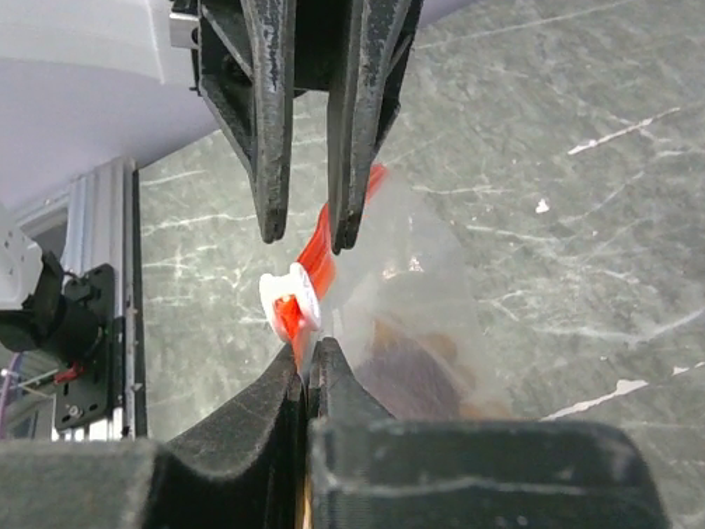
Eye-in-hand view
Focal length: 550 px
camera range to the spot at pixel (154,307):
0.62 metres.
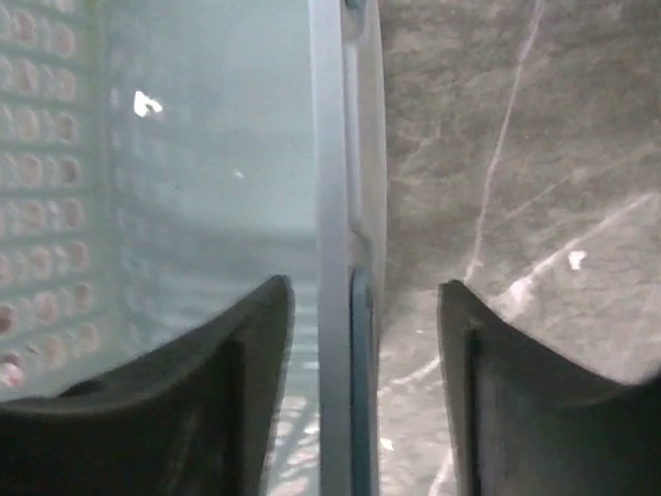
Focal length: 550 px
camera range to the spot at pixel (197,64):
0.30 metres.
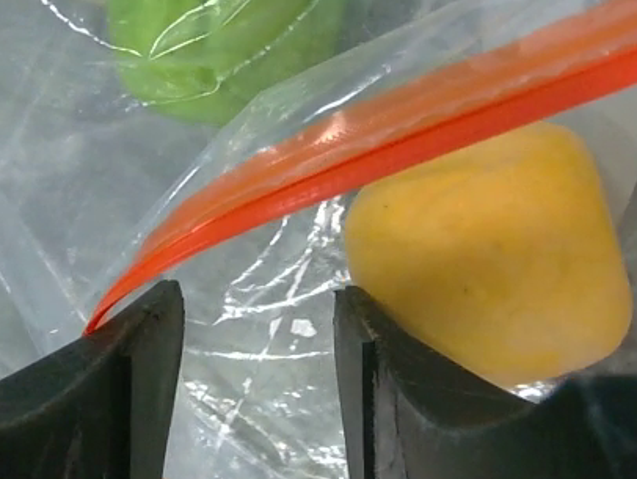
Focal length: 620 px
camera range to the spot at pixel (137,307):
0.12 metres.
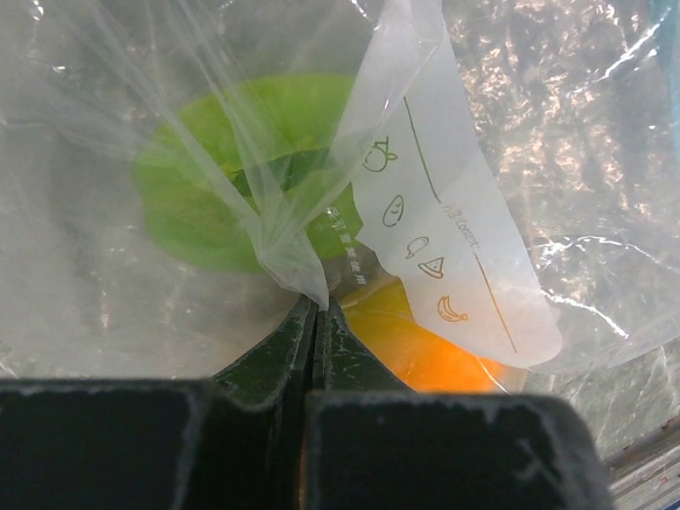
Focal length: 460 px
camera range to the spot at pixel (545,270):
0.23 metres.
